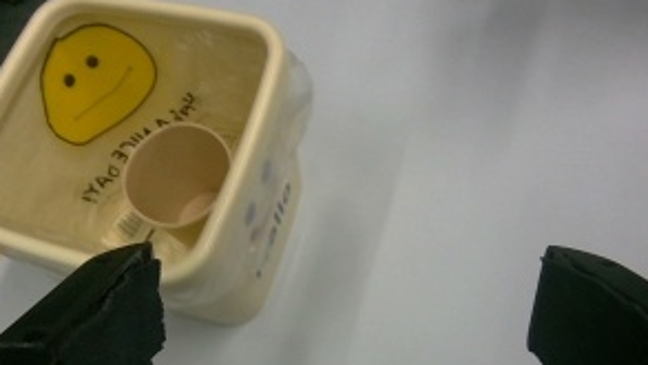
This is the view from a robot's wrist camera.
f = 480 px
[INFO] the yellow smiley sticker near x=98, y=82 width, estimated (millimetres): 75
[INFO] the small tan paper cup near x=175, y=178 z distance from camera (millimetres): 350
